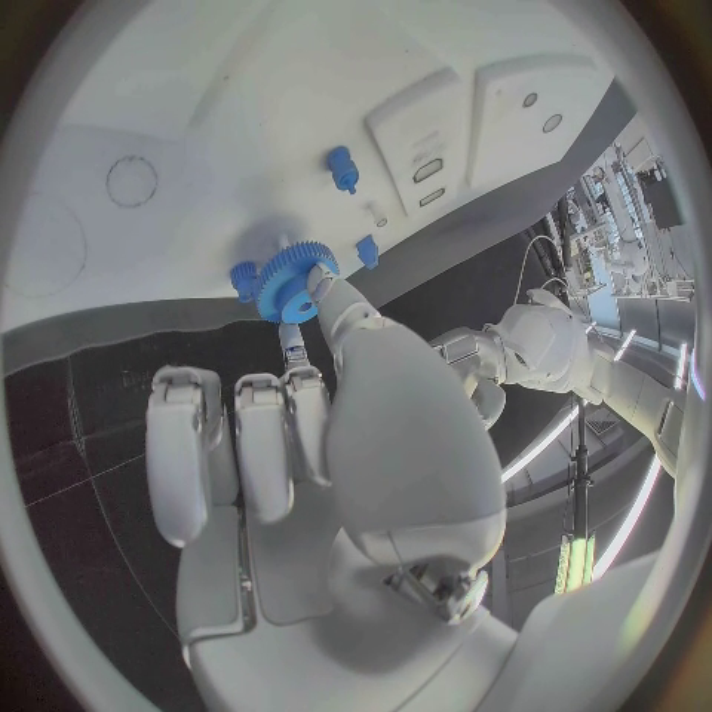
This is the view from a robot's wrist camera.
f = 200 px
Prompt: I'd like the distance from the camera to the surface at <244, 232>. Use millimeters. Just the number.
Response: 111

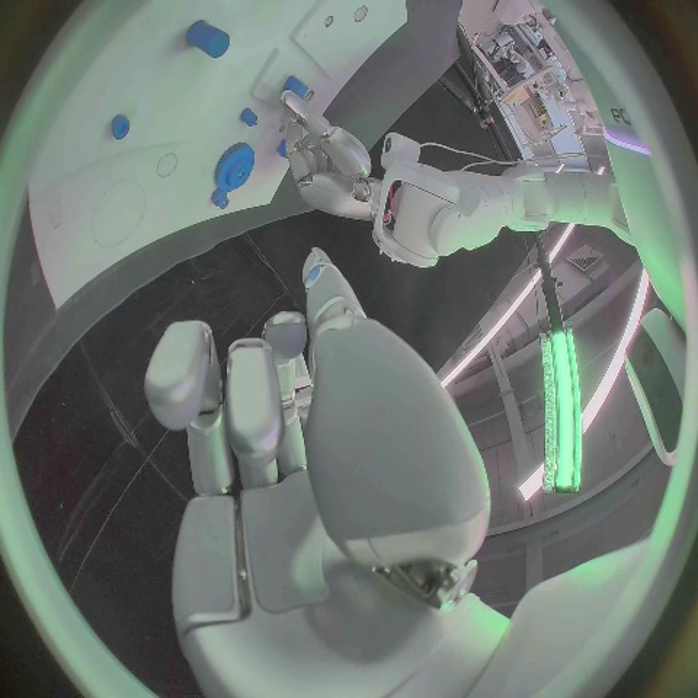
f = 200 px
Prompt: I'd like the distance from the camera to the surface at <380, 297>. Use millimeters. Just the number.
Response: 1087

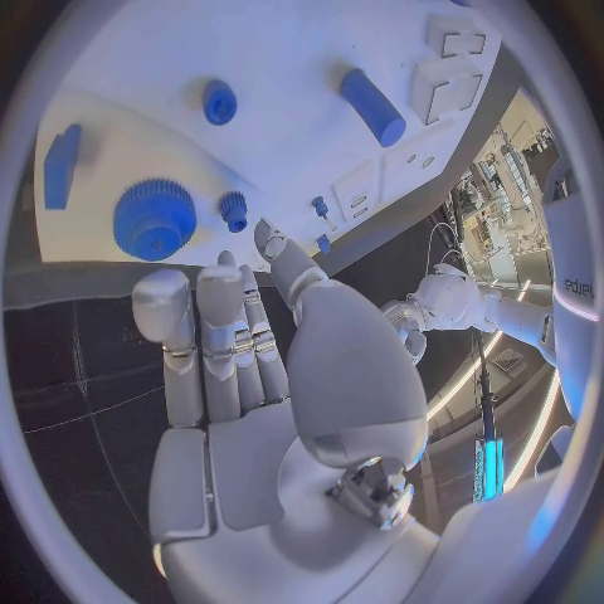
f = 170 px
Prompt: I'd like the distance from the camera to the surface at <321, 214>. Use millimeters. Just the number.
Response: 185

